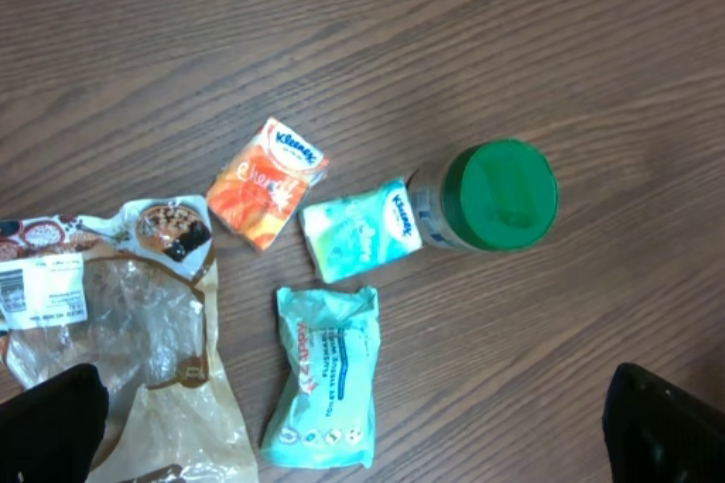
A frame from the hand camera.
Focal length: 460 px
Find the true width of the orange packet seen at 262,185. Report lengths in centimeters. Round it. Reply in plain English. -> I'd estimate 5cm.
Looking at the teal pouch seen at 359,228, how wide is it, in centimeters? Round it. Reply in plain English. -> Roughly 5cm.
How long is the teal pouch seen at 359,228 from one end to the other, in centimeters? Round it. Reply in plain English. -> I'd guess 7cm.
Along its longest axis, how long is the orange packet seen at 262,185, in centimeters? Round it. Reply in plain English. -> Around 7cm, longest side.
